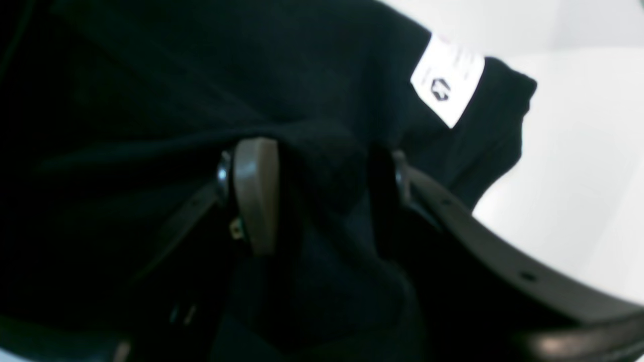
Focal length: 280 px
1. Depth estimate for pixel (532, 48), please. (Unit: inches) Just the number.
6.6
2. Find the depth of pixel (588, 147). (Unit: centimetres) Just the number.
18.2
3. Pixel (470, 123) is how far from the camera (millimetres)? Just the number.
145
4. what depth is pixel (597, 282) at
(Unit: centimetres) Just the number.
19.6
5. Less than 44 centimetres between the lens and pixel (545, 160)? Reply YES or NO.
YES
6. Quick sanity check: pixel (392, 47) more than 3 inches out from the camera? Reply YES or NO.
YES
